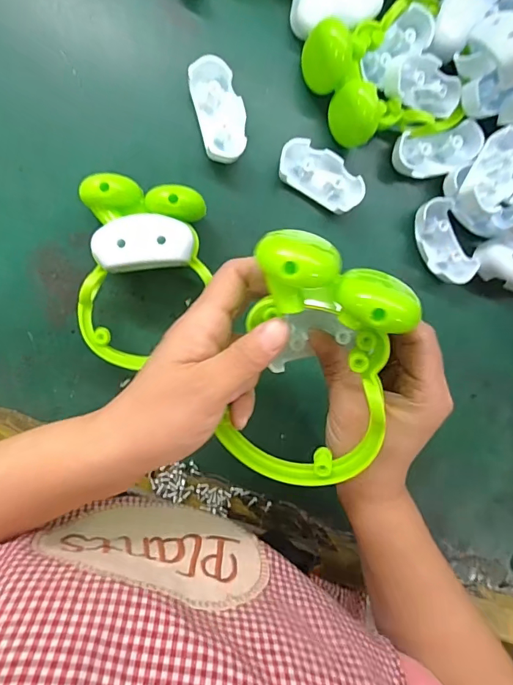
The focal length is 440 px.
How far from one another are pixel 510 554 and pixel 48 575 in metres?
0.397

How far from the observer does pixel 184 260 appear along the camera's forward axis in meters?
0.298

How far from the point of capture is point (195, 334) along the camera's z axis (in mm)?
215

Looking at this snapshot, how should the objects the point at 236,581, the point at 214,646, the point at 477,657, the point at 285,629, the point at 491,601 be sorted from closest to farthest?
the point at 214,646
the point at 285,629
the point at 236,581
the point at 477,657
the point at 491,601

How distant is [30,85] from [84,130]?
0.157ft

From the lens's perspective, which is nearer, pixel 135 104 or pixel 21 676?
pixel 21 676

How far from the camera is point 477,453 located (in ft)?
1.278

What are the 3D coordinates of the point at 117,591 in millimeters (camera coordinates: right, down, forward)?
(-63, 112, 197)

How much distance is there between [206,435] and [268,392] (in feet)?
0.506

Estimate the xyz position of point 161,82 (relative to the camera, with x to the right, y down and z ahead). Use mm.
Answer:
(-71, -192, 324)

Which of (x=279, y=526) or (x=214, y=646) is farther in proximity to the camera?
(x=279, y=526)

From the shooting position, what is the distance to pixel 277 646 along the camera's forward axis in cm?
20.8

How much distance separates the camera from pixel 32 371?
1.098 ft

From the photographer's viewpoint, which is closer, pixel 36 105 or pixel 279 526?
pixel 36 105

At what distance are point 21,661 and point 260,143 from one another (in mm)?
337

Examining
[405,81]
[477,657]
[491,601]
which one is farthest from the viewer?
[491,601]

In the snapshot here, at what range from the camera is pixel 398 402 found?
9.58 inches

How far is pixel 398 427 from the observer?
0.803 ft

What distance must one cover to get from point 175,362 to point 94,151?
21.0cm

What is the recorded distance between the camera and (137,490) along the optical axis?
34.9cm

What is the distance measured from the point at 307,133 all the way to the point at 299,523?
319 mm

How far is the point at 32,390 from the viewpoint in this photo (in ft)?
1.100

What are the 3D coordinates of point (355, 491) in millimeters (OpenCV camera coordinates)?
(59, 89, 263)
